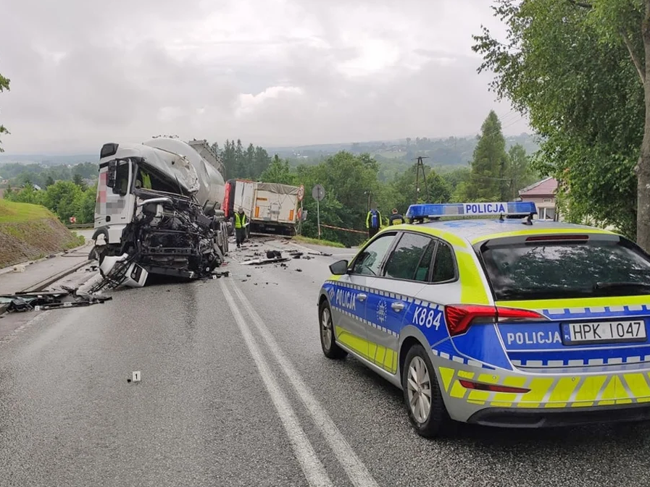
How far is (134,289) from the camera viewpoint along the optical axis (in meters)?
13.3

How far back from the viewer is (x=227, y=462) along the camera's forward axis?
12.5ft

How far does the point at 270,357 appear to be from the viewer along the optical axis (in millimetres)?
6554

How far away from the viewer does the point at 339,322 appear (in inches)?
239

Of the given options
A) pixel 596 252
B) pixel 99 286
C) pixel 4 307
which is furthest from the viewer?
pixel 99 286

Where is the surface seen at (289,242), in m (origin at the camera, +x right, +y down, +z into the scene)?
(-1.87, -0.04, 30.42)

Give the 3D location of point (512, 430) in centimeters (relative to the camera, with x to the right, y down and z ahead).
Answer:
(138, 138, 433)

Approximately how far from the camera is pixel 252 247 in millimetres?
27388

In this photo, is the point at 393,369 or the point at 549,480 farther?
the point at 393,369

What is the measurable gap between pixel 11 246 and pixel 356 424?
19566 millimetres

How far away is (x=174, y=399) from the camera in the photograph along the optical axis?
16.9 feet

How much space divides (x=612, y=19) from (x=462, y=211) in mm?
5009

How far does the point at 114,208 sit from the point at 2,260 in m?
7.11

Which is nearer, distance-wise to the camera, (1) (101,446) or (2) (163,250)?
(1) (101,446)

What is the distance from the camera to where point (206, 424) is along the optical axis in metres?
4.52

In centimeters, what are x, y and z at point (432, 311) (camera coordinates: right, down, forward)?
(73, 47, 402)

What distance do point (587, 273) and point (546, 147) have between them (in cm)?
1142

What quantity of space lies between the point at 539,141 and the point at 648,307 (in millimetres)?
12277

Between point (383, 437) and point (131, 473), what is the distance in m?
1.73

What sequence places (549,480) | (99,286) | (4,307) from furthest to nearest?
(99,286) → (4,307) → (549,480)

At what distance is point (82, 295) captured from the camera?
475 inches

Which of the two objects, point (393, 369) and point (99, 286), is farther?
point (99, 286)

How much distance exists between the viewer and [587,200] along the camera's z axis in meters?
13.1
